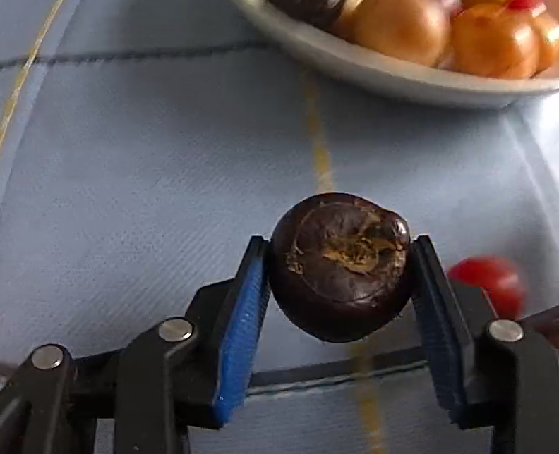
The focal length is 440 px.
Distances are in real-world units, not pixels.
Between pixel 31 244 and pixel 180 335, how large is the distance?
11.2 cm

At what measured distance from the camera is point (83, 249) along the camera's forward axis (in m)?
0.16

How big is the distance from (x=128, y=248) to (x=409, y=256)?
105 millimetres

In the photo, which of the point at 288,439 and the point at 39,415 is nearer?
the point at 39,415

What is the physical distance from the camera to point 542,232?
16.8 centimetres

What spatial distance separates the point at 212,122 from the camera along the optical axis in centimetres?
19.3

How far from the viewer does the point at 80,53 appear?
0.21 m

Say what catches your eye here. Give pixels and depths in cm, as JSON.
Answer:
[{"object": "dark mangosteen", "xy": [341, 266], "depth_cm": 11.1}]

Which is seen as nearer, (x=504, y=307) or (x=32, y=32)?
(x=504, y=307)

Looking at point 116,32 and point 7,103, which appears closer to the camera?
point 7,103

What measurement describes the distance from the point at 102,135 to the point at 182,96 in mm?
43

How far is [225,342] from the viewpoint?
0.282 ft

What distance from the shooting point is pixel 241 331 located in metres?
0.09

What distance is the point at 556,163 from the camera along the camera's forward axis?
0.19 m

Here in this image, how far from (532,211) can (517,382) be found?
13.7 centimetres

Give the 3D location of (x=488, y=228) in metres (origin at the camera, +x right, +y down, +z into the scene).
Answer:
(0.087, 0.003, 0.170)

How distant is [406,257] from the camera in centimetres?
11.3

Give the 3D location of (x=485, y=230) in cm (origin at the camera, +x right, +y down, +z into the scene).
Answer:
(8.6, 0.4, 16.9)
